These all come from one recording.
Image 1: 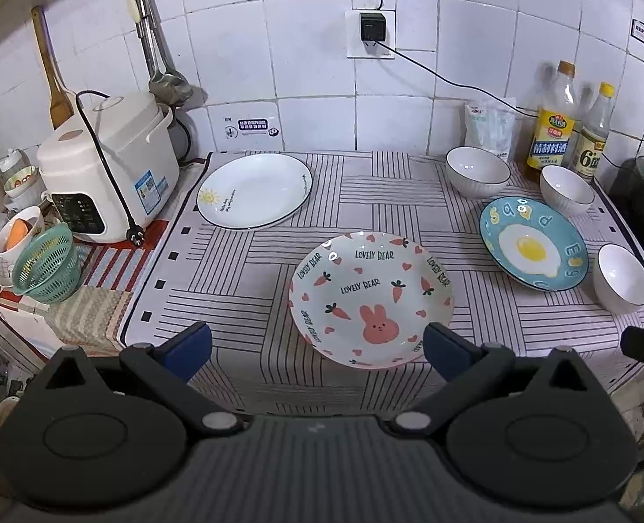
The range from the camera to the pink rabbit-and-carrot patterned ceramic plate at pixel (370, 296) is 406 mm.
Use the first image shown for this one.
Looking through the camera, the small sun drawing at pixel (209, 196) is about 544 mm away.
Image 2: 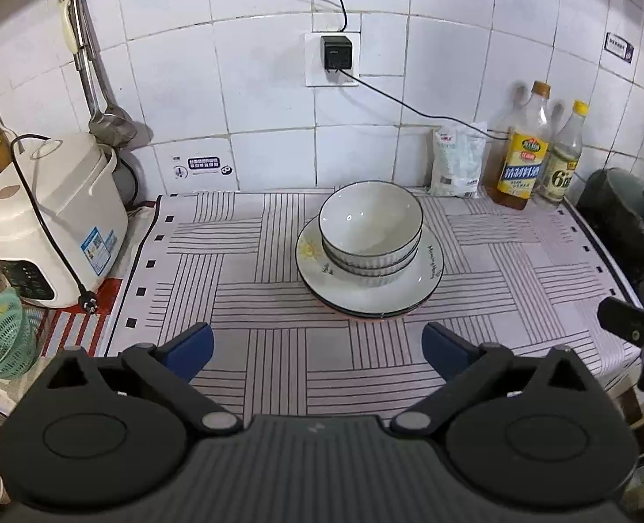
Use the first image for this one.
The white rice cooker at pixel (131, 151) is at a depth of 426 mm.
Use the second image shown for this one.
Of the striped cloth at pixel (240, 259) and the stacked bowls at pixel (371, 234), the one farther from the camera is the striped cloth.
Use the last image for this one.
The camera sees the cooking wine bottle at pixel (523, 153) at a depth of 498 mm.
